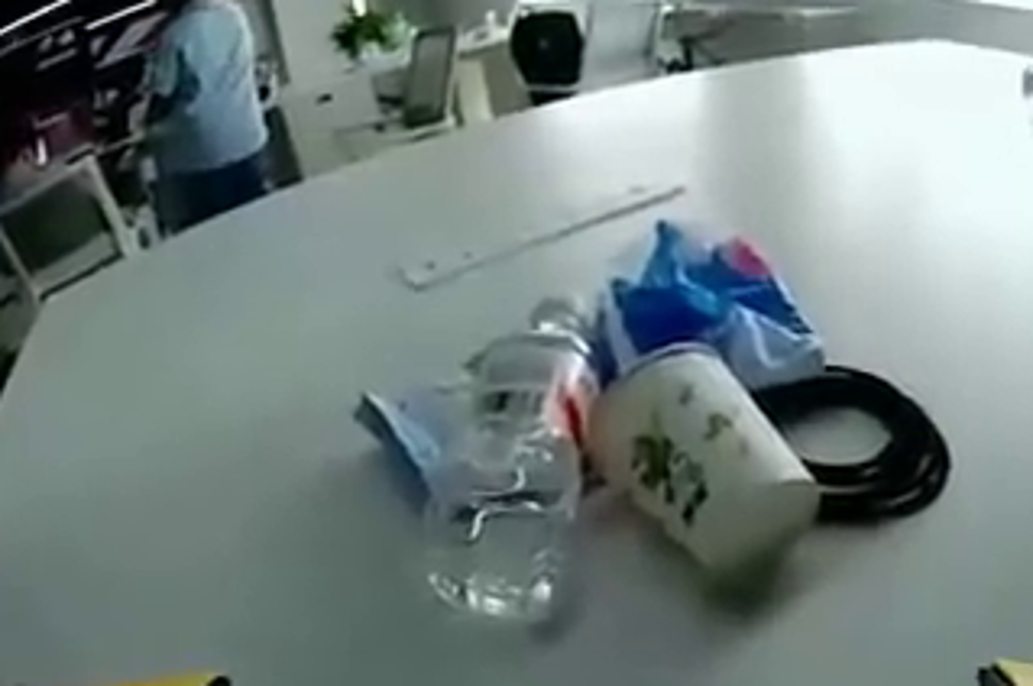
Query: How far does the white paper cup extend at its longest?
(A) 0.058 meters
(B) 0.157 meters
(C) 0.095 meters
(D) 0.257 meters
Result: C
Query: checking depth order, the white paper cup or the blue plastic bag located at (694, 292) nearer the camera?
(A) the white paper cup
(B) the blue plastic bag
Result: A
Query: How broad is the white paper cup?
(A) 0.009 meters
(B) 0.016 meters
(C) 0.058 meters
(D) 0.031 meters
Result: C
